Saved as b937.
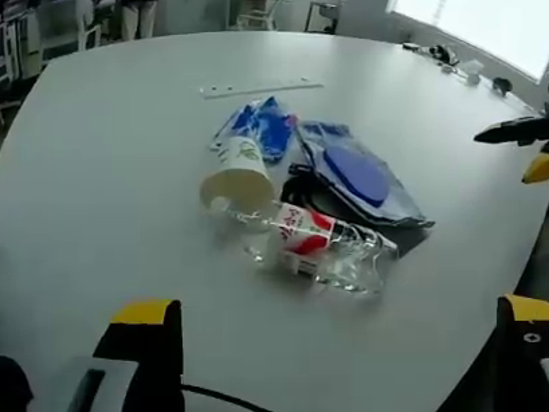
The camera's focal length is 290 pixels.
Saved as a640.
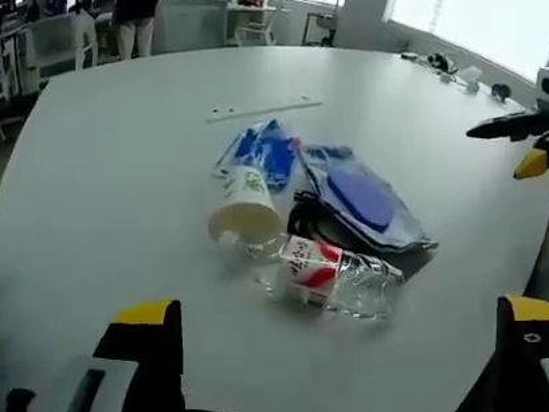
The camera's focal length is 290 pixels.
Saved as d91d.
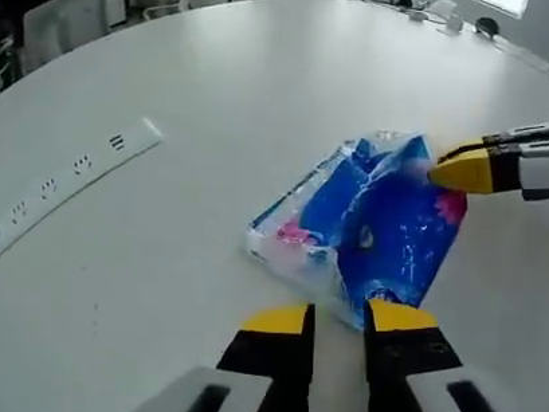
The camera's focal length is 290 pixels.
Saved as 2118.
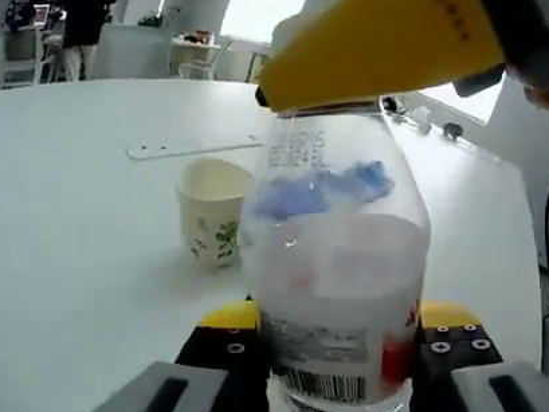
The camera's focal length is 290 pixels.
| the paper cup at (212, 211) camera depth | 0.216 metres |
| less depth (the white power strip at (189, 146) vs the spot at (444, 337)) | The spot at (444, 337) |
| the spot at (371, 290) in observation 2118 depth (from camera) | 0.068 metres |
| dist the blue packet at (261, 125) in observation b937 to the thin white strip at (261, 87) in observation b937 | 0.196 metres |
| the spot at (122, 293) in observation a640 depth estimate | 0.253 metres |
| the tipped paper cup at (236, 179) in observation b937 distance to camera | 0.269 metres |
